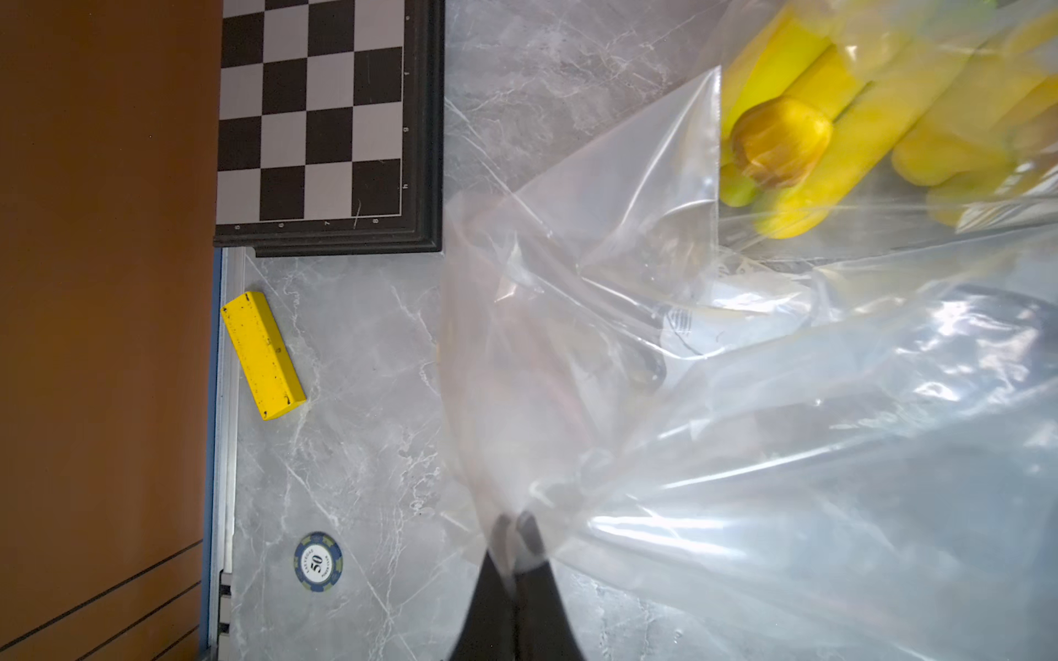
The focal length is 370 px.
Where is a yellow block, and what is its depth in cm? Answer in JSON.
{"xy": [273, 382], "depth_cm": 28.2}
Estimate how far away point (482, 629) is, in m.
0.06
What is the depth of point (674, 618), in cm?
24.5
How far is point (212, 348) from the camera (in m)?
0.32
